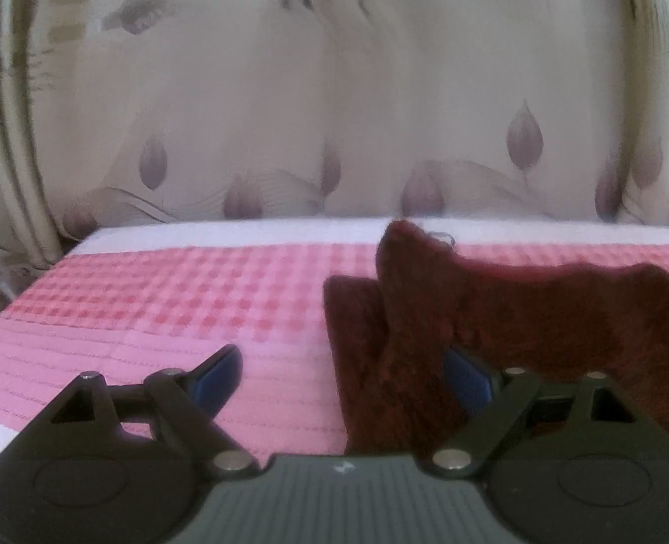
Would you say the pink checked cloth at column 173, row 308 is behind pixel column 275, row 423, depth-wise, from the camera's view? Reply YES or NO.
YES.
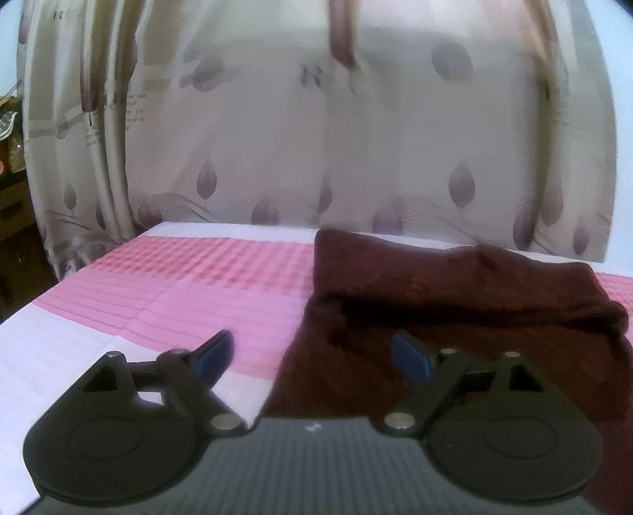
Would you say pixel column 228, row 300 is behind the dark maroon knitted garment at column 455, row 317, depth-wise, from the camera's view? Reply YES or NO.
YES.
